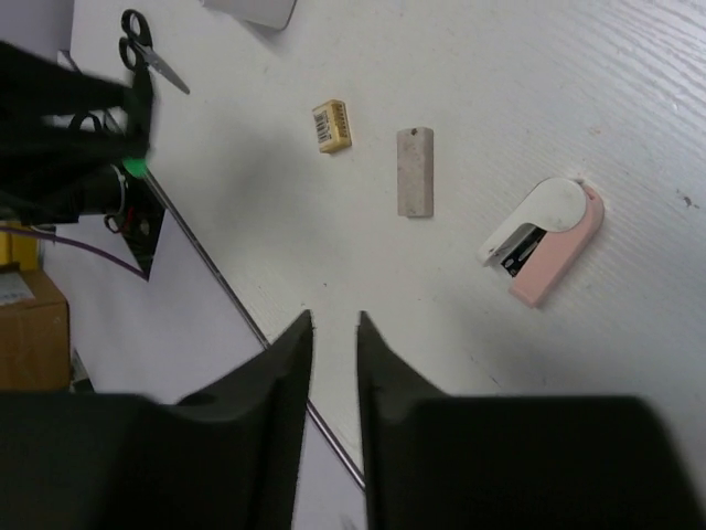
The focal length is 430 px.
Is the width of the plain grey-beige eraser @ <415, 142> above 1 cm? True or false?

True

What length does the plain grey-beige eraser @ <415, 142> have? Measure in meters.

0.055 m

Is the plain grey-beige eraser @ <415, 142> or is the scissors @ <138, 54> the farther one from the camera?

The scissors

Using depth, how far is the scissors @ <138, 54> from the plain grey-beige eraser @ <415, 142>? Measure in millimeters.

412 mm

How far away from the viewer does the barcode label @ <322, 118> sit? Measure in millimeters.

313 mm

